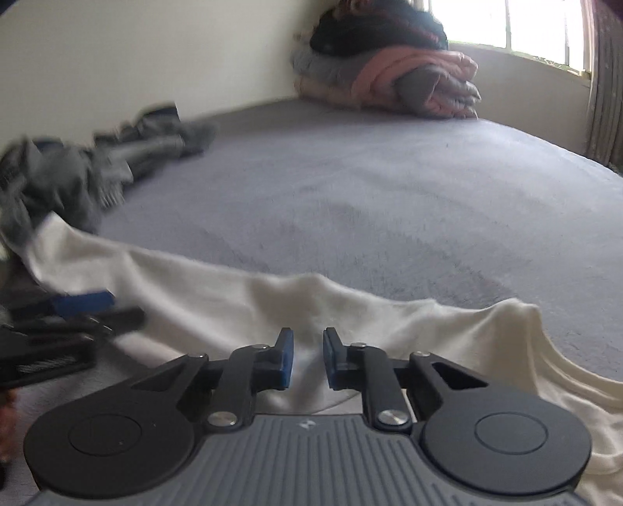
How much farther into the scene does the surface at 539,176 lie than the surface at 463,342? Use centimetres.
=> 27.4 cm
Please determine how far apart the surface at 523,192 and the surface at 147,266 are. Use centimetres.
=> 52.9 cm
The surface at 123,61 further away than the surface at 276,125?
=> yes
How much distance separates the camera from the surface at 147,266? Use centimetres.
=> 24.5 cm
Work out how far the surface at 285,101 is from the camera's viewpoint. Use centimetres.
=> 115.7 cm
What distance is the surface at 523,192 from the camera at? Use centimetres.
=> 36.2 cm
